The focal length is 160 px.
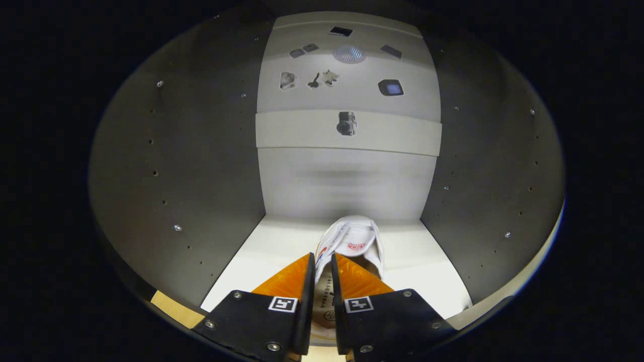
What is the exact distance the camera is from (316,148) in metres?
0.28

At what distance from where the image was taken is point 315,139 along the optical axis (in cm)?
26.9

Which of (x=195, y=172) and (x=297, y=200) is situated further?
(x=297, y=200)

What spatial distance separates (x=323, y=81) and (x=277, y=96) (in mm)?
87

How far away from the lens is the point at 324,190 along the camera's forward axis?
1.000 feet

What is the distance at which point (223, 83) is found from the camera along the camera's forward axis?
14.3 centimetres

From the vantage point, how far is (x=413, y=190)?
0.950 feet

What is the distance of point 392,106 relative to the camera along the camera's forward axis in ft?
0.78

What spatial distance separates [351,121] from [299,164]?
125 mm

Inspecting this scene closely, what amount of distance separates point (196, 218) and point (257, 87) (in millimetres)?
268

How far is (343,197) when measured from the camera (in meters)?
0.31

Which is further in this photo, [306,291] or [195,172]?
[195,172]

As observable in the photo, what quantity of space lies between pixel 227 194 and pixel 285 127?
0.522 feet

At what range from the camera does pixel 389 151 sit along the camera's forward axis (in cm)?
26.6

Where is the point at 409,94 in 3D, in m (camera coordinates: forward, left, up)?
(0.223, -0.150, 0.193)

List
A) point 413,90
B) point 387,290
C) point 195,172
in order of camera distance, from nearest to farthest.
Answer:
point 387,290 → point 195,172 → point 413,90

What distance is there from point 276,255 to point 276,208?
0.14m

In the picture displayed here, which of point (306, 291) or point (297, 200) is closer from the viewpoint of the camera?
point (306, 291)

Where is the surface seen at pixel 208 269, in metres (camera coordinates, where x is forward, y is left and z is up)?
(0.142, 0.148, -0.118)

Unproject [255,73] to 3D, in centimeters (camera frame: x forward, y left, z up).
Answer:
(20.7, 12.8, 23.8)

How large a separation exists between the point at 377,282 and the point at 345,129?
25.0 cm

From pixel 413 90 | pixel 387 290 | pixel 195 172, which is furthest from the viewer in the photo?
pixel 413 90

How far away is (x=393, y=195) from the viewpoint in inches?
11.70
